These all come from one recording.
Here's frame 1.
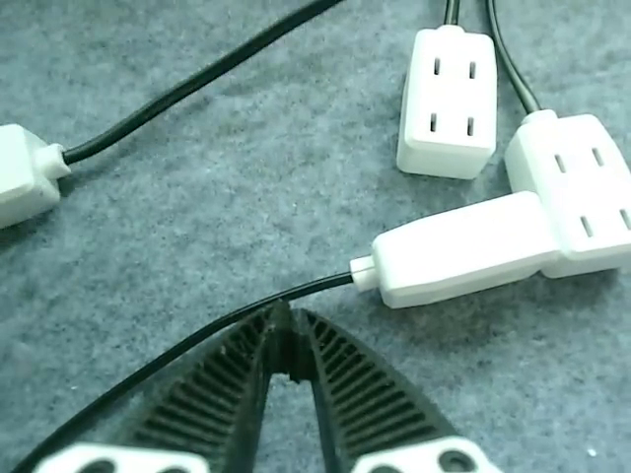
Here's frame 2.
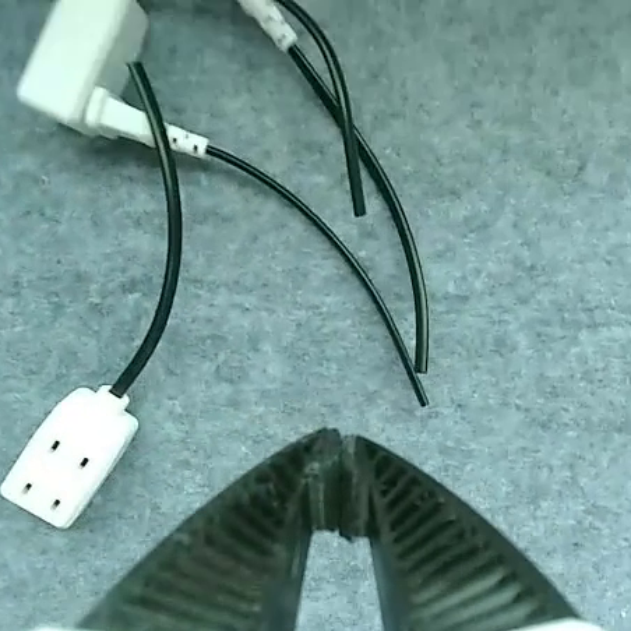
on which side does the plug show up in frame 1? right
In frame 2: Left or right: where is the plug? left
